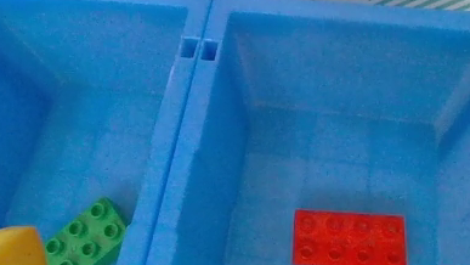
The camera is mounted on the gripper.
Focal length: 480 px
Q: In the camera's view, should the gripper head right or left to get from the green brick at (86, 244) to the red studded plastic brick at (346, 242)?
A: Right.
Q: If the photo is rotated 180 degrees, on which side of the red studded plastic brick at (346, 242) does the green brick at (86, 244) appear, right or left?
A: Right.
